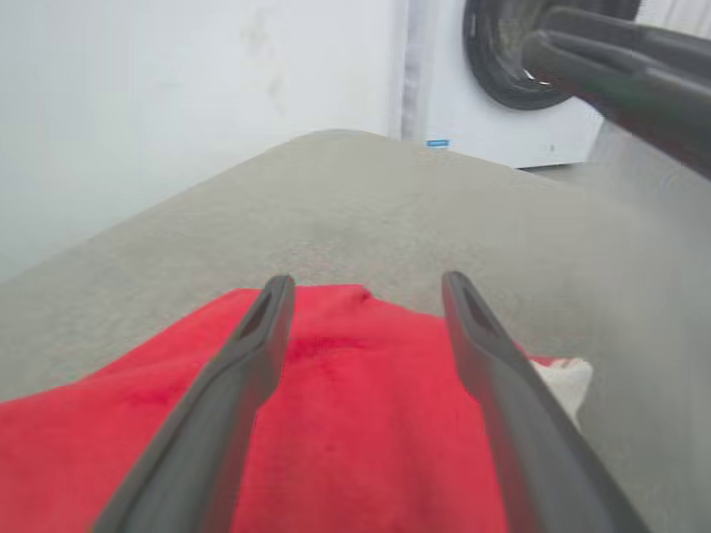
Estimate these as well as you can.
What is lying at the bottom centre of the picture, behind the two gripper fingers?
It is a piece of red fabric.
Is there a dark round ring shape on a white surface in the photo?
Yes, there is a dark round ring on a white surface.
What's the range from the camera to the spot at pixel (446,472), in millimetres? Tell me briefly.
Looks like 175 mm.
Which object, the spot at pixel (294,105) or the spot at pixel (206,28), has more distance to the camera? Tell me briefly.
I think the spot at pixel (294,105).
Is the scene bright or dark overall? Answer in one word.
Bright
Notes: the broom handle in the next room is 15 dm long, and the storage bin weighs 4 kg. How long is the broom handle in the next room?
The broom handle is 15 dm long.
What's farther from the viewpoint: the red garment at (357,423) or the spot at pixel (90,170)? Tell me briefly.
The spot at pixel (90,170) sits farther back.
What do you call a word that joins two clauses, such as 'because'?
A word that joins two clauses is called a conjunction.
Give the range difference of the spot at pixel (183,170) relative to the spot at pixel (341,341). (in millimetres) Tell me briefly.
Estimated 365 mm.
